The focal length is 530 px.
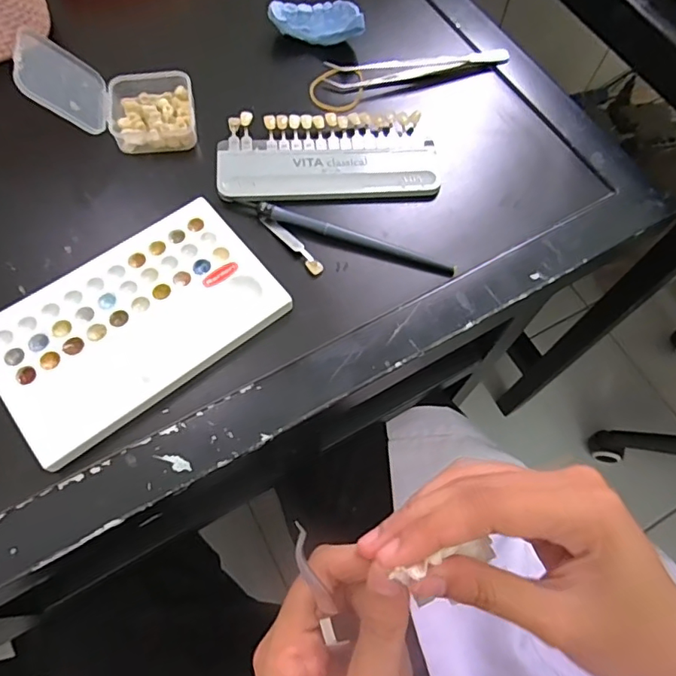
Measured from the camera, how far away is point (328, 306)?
316mm

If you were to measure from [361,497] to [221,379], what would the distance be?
177mm

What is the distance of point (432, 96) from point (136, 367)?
28.2 centimetres

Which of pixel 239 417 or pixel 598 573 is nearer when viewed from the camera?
pixel 598 573

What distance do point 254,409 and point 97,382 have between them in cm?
8.4

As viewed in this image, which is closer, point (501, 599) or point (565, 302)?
point (501, 599)

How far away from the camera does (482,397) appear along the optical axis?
103.2 cm

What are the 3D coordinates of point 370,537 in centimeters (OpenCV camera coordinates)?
(1.3, 8.2, 21.6)

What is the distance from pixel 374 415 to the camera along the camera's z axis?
38.9 cm

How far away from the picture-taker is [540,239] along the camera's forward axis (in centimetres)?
34.1

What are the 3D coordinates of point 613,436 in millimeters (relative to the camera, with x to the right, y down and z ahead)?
(492, 175, 940)

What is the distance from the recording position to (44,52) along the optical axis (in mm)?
325

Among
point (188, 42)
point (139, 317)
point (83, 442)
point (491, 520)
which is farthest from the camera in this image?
point (188, 42)

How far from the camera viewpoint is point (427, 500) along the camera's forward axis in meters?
0.216

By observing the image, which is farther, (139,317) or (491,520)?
(139,317)

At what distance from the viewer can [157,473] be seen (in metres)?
0.268

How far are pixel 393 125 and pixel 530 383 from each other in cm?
62.8

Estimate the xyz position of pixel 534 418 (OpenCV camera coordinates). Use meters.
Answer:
(0.380, 0.157, 1.021)

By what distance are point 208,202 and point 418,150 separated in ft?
0.483

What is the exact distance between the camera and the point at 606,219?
0.350m

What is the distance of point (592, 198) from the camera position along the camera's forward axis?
361mm

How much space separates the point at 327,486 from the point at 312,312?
19.2cm

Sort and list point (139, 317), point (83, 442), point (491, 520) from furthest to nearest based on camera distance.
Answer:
point (139, 317) > point (83, 442) > point (491, 520)
